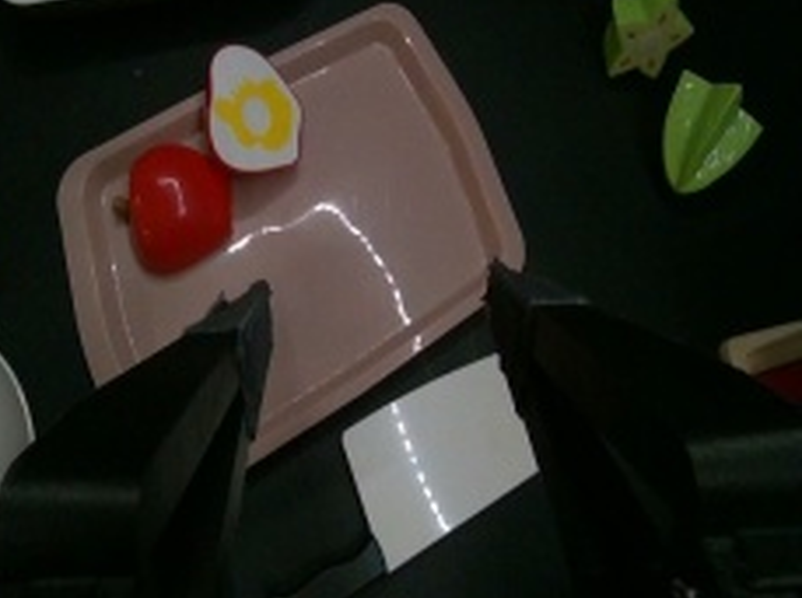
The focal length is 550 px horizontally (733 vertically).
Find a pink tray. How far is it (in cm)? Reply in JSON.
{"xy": [376, 159], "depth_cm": 32.9}
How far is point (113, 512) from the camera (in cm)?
7.0
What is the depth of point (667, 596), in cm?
7.8
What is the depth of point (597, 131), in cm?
35.2
